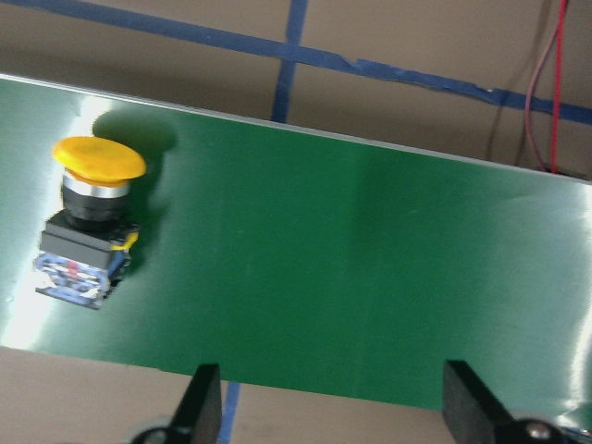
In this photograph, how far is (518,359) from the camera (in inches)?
9.84

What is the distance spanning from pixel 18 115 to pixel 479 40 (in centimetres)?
26.2

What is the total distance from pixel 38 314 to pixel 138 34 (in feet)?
0.569

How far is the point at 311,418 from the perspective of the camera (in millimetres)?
344

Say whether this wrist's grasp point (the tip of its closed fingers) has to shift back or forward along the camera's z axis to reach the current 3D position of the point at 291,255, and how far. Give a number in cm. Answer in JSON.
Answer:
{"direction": "forward", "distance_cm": 7.1}

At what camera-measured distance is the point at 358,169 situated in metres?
0.219

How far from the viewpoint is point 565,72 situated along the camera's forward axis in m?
0.271

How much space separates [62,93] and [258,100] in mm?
111

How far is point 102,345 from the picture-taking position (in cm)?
24.1

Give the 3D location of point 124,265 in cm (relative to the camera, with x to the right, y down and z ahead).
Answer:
(-9.3, 2.5, 22.4)

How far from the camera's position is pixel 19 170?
21.6 centimetres

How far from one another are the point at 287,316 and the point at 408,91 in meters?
0.159

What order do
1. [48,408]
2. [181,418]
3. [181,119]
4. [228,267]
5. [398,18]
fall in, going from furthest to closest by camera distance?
1. [48,408]
2. [398,18]
3. [228,267]
4. [181,119]
5. [181,418]

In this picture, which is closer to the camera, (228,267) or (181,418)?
(181,418)

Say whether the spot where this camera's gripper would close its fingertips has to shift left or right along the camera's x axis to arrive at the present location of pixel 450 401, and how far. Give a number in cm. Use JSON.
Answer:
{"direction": "right", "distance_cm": 3.9}

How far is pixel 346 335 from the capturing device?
243 millimetres

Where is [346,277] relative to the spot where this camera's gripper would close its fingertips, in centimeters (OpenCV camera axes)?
(1.4, -2.8, 7.6)

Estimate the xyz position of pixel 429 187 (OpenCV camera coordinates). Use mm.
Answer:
(67, -17, 222)

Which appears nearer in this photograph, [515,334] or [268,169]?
[268,169]

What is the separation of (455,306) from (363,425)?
162 millimetres

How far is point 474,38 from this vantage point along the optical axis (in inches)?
10.40

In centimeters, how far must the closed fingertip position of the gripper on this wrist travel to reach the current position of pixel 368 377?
9.9

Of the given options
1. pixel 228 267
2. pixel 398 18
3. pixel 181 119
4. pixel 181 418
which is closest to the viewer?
pixel 181 418

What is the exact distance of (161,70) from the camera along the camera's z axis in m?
0.267

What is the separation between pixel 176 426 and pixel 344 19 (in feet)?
0.779

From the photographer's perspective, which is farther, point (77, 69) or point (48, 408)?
point (48, 408)

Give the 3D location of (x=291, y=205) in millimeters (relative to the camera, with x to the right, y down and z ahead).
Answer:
(-5, -7, 223)
